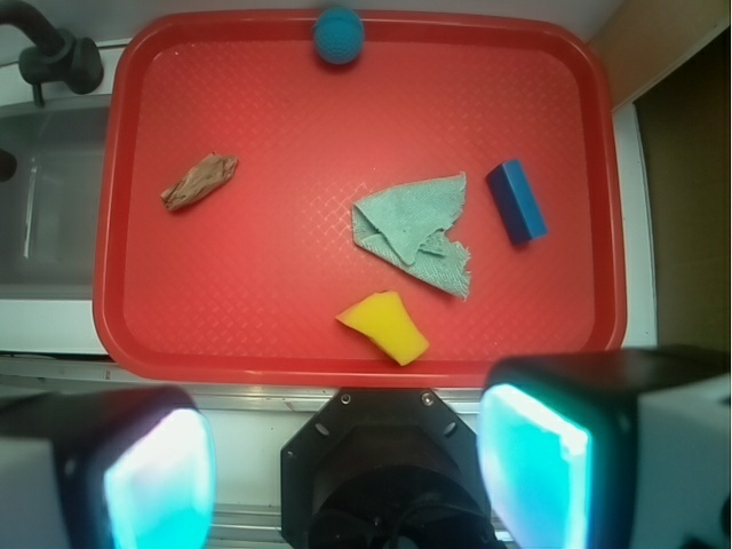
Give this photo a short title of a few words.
Small Objects on a Red Tray
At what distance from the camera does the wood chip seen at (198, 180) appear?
around 27.7 cm
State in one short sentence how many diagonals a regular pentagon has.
A regular pentagon has five diagonals.
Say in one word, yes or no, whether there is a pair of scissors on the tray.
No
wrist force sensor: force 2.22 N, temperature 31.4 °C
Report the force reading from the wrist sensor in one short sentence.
The wrist sensor reads a force of 2.22 N.
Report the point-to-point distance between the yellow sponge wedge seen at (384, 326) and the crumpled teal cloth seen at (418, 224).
around 8.0 cm
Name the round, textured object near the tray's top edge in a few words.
A blue ball
